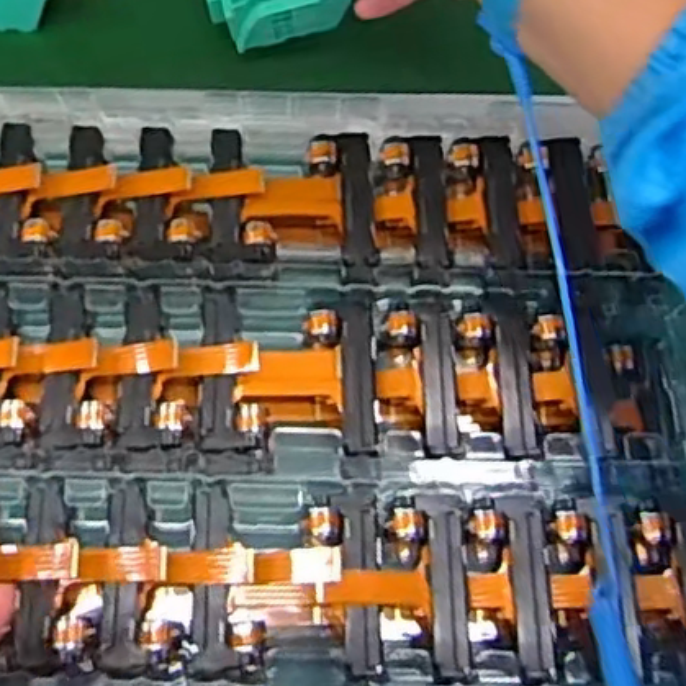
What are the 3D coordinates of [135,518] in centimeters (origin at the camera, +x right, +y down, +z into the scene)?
(-8.4, 6.9, 36.7)

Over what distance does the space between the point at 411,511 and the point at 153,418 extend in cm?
11.2

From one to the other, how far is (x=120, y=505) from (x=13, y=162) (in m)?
0.167

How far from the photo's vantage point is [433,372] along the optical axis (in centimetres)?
39.8

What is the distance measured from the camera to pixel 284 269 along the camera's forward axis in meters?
0.425

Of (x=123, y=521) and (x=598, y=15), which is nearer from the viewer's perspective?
(x=598, y=15)

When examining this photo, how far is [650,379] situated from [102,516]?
0.816 feet

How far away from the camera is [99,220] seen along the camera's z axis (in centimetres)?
40.5

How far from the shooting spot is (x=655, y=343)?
431 mm

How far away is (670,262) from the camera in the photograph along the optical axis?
32.6cm

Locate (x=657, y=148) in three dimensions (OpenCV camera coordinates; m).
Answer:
(0.105, -0.066, 0.312)

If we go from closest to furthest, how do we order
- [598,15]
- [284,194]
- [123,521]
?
[598,15]
[123,521]
[284,194]

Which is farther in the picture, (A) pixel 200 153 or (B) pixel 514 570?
(A) pixel 200 153

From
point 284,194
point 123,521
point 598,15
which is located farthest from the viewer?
point 284,194

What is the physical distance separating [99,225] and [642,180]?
9.01 inches

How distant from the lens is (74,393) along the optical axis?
0.382 metres

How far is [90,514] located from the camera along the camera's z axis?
1.195ft

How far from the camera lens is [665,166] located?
0.313 meters

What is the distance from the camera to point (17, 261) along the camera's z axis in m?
0.397

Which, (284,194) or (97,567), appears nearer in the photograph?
(97,567)

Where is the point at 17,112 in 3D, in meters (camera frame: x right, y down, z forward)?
(-0.156, -0.110, 0.422)

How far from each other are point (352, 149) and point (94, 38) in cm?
17.7

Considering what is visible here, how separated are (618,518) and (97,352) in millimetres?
220
